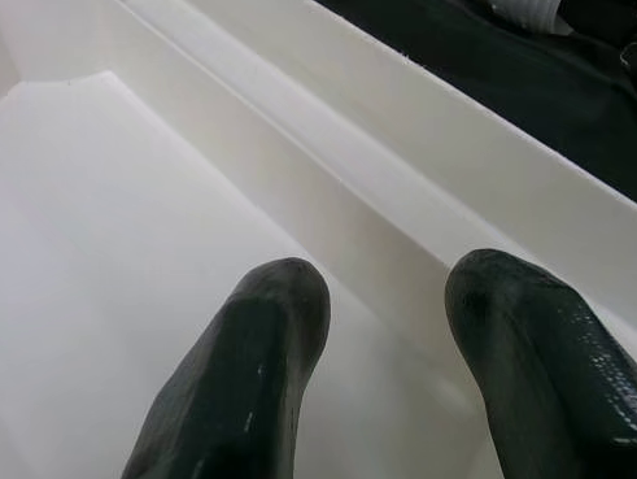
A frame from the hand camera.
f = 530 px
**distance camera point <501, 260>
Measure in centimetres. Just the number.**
9

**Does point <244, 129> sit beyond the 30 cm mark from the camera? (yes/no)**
no

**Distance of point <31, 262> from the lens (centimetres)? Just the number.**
15

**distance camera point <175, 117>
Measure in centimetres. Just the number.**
19

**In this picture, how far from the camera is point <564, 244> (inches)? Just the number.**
6

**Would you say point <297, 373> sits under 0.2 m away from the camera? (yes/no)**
yes

